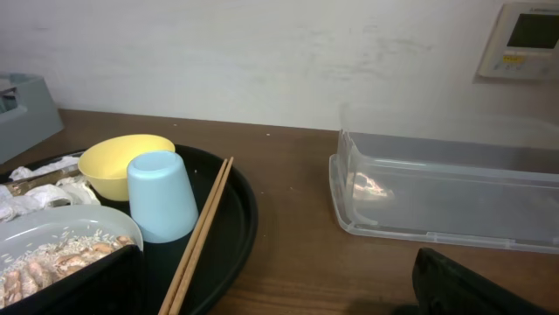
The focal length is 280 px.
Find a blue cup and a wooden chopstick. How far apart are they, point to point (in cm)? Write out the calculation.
Blue cup: at (163, 210), depth ~ 30.2 cm
Wooden chopstick: at (195, 234), depth ~ 31.1 cm
Offset in the image plane ~ 4.2 cm
Depth offset = 31.1 - 30.2 = 0.9 cm
Distance = sqrt(offset in the image plane**2 + depth offset**2) = sqrt(4.2**2 + 0.9**2) = 4.3 cm
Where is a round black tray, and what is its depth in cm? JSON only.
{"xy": [228, 246], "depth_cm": 31.8}
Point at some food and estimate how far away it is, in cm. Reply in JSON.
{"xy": [47, 263], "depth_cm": 27.2}
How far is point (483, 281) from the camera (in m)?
0.069
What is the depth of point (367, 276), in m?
0.295
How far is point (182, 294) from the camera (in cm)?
25.4
